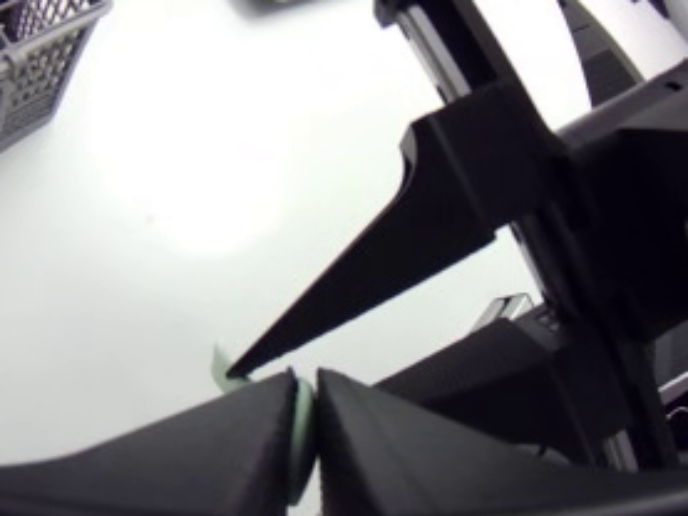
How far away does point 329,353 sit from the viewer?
0.39 m

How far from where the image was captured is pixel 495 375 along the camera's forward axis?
12.3cm

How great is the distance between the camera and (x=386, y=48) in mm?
485

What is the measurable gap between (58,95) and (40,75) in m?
0.04

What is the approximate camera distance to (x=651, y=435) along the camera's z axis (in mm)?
134

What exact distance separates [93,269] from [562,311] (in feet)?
0.84

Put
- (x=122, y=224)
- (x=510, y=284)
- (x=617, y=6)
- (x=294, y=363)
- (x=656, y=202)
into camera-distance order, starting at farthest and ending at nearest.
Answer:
(x=617, y=6), (x=510, y=284), (x=294, y=363), (x=122, y=224), (x=656, y=202)

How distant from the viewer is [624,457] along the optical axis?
0.14 m

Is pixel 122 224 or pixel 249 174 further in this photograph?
pixel 249 174

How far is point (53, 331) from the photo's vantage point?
0.907 ft

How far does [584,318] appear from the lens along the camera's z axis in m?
0.12

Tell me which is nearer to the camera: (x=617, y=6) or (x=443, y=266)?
(x=443, y=266)

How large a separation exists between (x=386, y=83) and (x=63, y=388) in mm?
357

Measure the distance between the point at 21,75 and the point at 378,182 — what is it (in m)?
0.29

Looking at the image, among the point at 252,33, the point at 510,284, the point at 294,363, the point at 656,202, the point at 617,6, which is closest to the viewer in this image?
the point at 656,202

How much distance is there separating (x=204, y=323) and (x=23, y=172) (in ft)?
0.46

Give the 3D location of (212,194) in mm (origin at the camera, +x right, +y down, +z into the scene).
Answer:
(-84, -41, 352)

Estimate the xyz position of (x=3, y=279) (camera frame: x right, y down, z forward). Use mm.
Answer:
(-182, 12, 264)

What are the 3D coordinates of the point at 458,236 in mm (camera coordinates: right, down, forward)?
(25, -4, 119)

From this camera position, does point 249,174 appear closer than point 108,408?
No

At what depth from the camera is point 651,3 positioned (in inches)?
45.95

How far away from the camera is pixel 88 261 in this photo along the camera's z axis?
0.970 ft

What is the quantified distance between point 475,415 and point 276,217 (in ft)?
0.90
